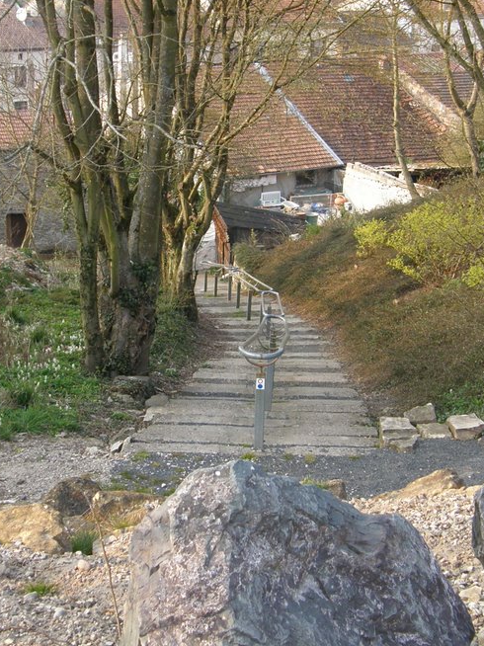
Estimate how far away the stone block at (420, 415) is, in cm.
918.0
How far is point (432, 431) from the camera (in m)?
8.711
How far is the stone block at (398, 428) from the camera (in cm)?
866.4
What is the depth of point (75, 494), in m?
6.113
